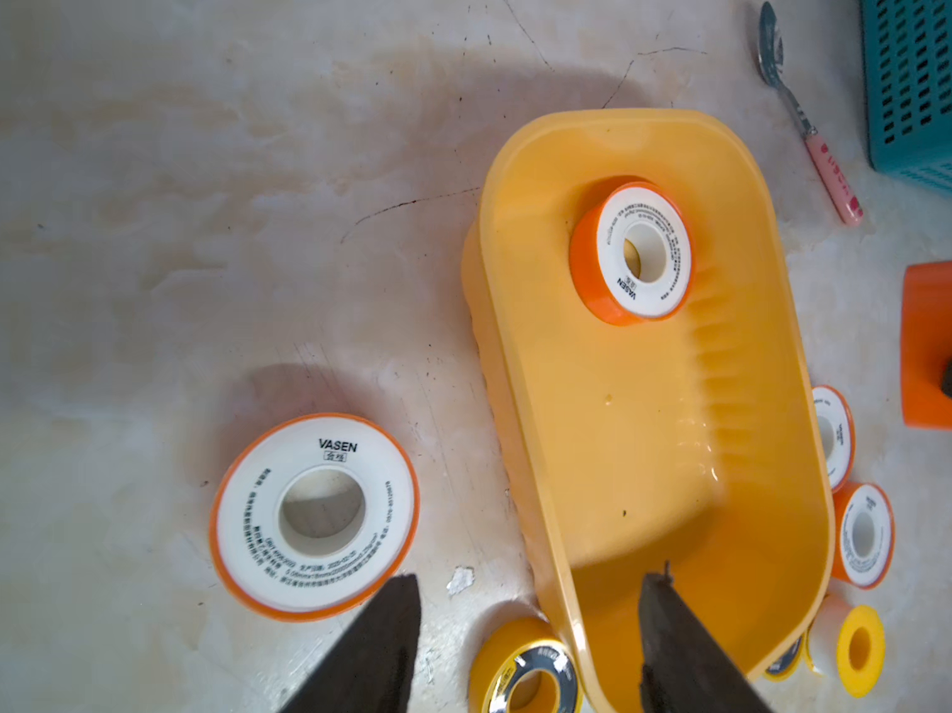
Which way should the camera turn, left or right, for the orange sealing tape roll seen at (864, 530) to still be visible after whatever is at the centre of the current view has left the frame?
Right.
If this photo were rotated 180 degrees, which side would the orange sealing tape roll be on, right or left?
Left.
